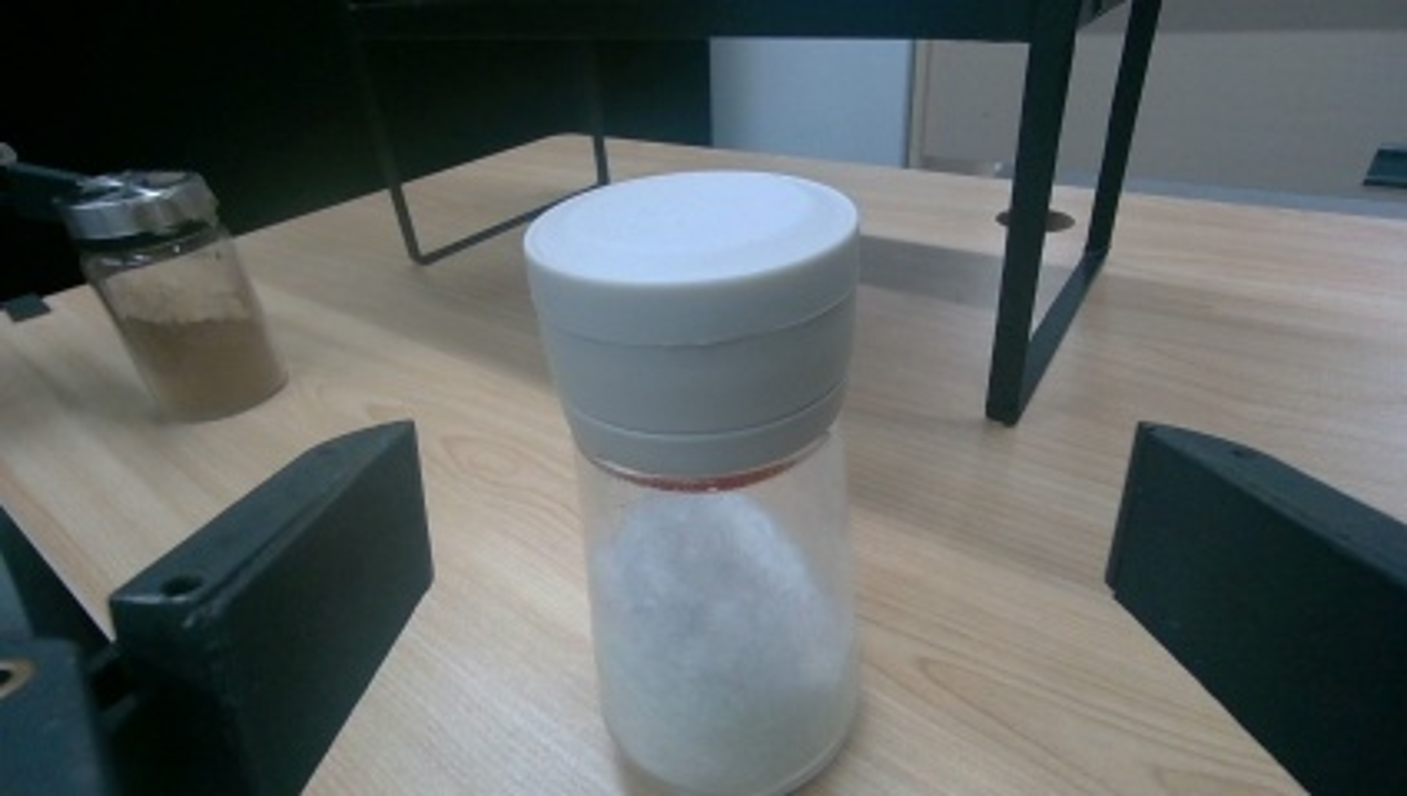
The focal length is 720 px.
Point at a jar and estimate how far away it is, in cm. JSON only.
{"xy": [691, 266], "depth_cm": 10.6}
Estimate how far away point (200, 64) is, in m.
0.876
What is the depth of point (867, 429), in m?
0.309
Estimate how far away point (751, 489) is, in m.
0.129
